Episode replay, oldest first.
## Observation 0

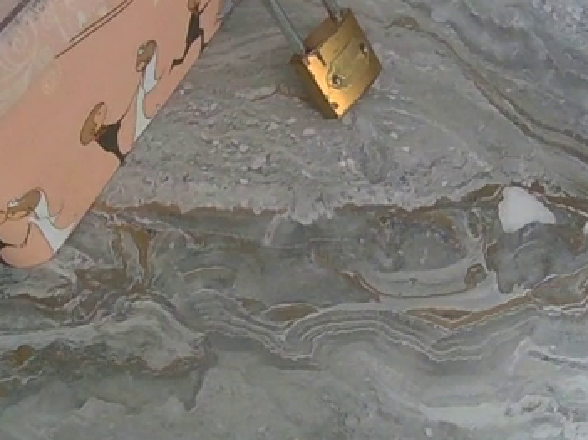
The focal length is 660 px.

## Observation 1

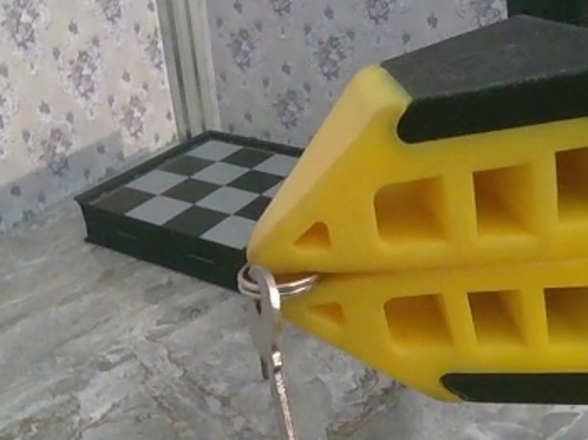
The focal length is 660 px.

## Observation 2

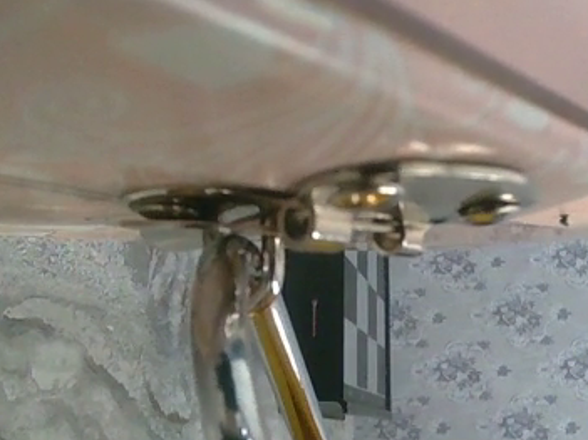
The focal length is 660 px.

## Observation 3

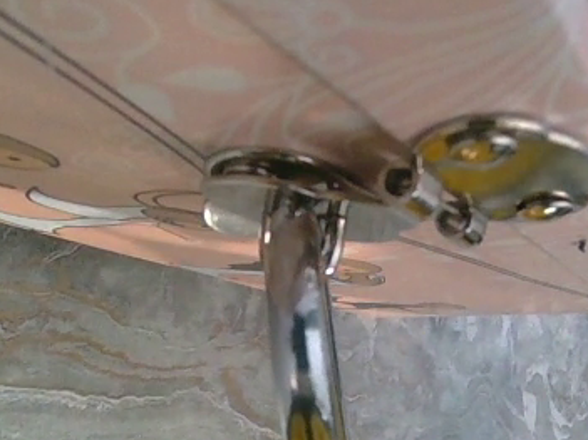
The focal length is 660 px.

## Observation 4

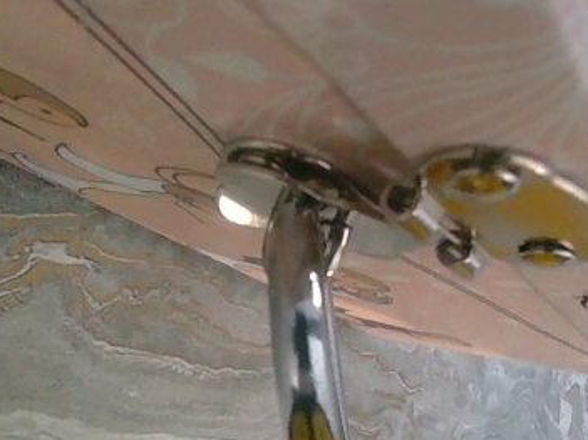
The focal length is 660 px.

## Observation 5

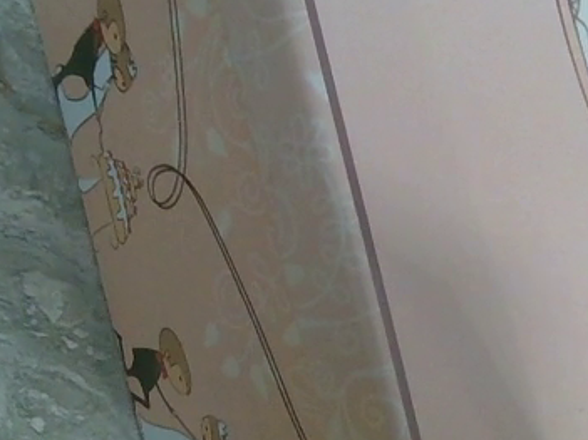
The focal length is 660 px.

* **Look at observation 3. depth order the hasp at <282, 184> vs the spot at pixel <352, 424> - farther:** the spot at pixel <352, 424>
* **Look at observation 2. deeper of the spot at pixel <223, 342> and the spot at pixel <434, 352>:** the spot at pixel <434, 352>
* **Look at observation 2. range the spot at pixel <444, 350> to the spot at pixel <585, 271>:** 17cm
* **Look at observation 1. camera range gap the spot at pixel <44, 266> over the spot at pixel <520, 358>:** 46cm
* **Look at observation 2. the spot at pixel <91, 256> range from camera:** 22cm
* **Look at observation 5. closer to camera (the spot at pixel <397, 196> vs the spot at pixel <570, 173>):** the spot at pixel <397, 196>
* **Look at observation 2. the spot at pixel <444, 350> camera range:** 68cm
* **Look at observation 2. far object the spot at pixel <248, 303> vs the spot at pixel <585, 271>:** the spot at pixel <585, 271>
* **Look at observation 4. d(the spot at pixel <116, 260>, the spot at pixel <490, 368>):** 19cm
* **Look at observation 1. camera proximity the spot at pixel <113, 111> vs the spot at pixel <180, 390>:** the spot at pixel <180, 390>
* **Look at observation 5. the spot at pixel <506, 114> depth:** 10cm
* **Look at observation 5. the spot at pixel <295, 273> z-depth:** 8cm
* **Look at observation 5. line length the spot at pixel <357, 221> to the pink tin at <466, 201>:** 2cm
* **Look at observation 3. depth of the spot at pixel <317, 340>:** 7cm
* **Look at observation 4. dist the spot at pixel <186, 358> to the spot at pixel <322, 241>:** 8cm
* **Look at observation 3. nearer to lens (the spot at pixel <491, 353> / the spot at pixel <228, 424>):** the spot at pixel <228, 424>
